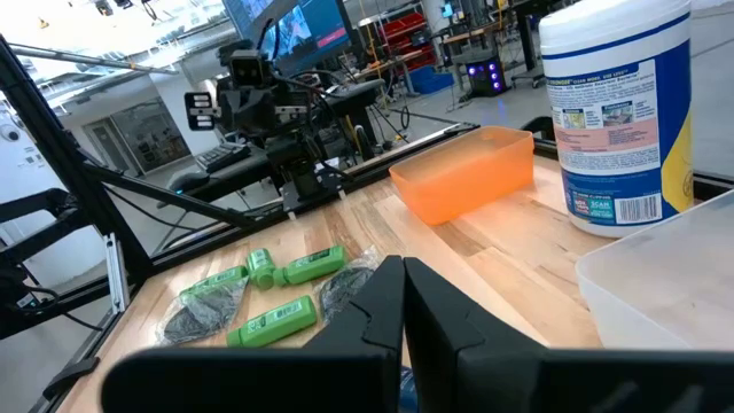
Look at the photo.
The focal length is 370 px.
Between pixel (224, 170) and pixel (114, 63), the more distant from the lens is pixel (114, 63).
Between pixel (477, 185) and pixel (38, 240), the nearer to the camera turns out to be pixel (477, 185).
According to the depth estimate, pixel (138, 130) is 459.3 cm from the camera.
